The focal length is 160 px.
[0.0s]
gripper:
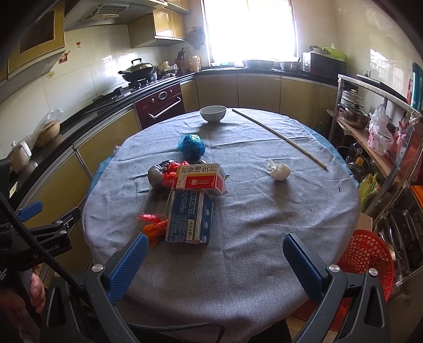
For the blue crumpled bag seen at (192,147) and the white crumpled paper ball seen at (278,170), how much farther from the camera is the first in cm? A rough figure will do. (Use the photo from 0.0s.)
8 cm
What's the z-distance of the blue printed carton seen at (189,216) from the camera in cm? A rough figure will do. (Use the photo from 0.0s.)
26 cm
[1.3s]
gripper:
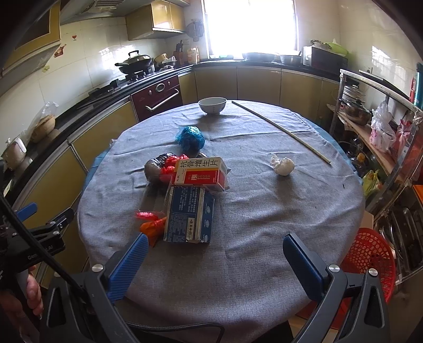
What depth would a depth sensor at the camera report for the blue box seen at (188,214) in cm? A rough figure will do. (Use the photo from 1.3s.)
25 cm
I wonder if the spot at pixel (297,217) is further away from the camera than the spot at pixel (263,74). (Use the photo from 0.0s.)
no
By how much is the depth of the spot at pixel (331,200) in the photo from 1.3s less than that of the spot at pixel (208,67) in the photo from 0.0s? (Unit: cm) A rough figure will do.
142 cm
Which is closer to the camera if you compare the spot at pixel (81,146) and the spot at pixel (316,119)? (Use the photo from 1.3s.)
the spot at pixel (81,146)
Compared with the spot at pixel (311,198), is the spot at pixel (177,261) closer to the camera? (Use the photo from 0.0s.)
yes
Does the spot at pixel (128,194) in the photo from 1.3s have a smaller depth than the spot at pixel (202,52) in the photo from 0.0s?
yes
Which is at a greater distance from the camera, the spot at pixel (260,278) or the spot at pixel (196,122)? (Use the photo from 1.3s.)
the spot at pixel (196,122)
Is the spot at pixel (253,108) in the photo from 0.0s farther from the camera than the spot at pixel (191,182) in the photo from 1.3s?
yes
